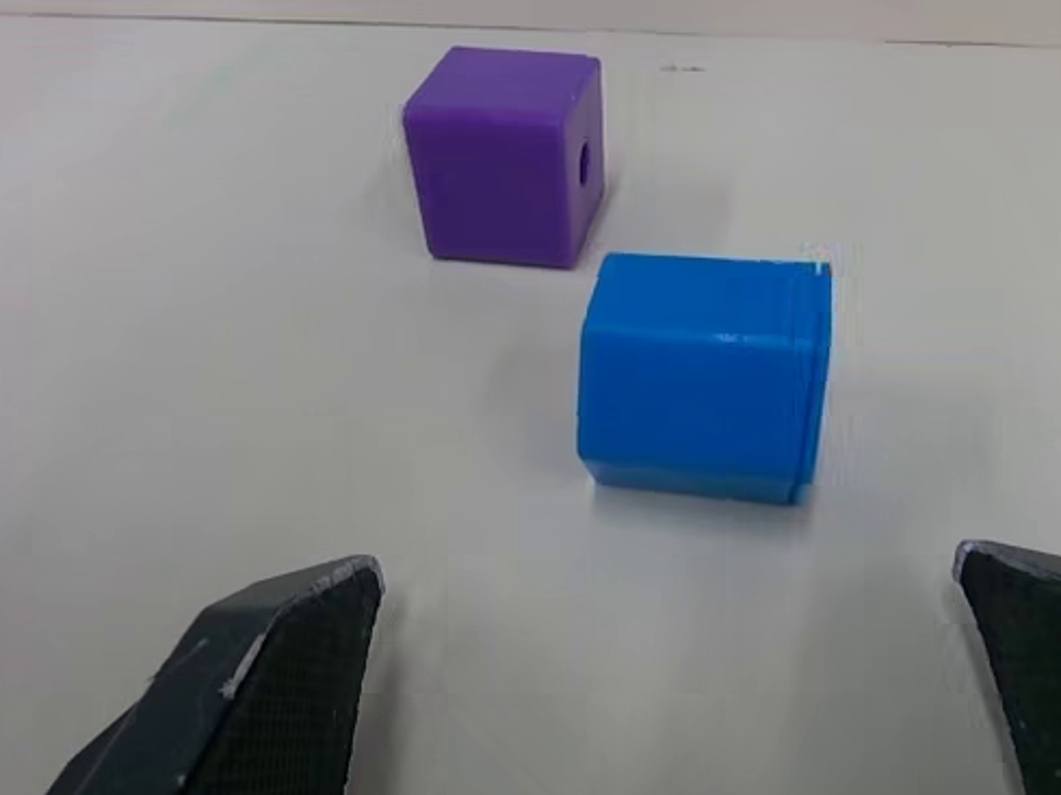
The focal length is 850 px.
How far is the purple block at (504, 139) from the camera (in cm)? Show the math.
Real span ≈ 3.7 cm
Edges: (496, 263), (511, 51)
Span in pixels = sqrt((511 - 496)^2 + (263 - 51)^2) = 213 px
Distance from the camera = focal length * real span / span in pixels = 850 * 3.7 / 213 = 14.8 cm
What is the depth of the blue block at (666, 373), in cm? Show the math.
Real span ≈ 3.0 cm
Edges: (578, 369), (827, 383)
Span in pixels = sqrt((827 - 578)^2 + (383 - 369)^2) = 249 px
Distance from the camera = focal length * real span / span in pixels = 850 * 3.0 / 249 = 10.2 cm
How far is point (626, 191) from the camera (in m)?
0.18
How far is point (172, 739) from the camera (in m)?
0.06
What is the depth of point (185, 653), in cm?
6.9
